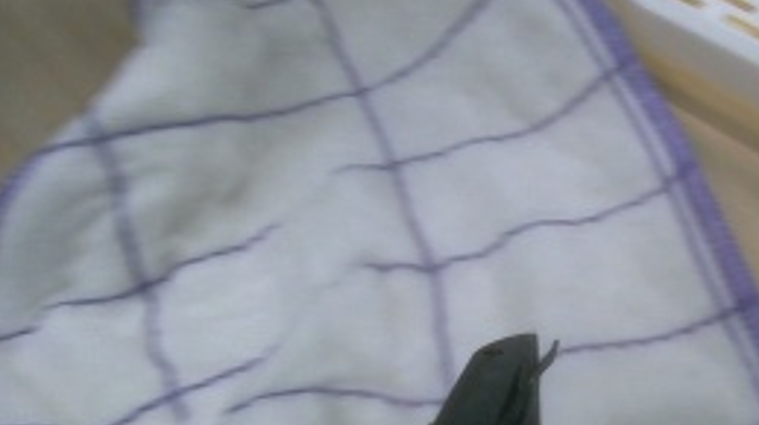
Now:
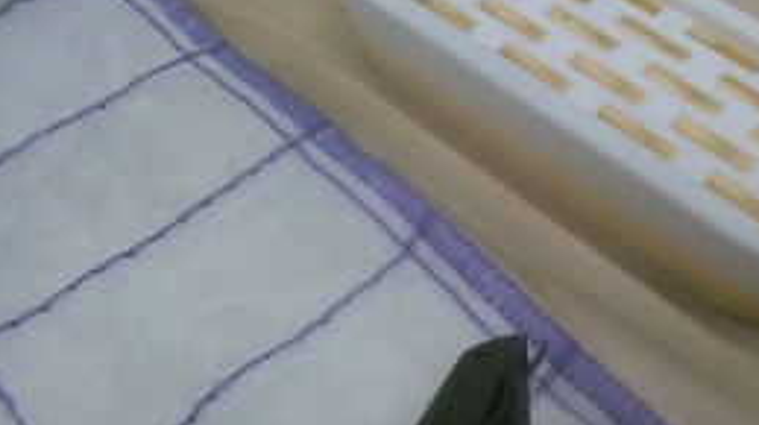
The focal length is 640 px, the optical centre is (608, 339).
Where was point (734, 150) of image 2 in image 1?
out of view
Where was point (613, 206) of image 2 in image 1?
out of view
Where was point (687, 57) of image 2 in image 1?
out of view
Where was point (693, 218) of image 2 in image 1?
out of view
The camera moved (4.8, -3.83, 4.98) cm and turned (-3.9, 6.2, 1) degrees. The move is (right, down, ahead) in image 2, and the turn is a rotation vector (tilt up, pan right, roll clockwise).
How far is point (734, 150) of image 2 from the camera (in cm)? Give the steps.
Same point in image 1: out of view, so can't triangulate
Depth by eye: about 14.5 cm
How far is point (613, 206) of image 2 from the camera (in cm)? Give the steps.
Same point in image 1: out of view, so can't triangulate
Depth by eye: about 13.9 cm
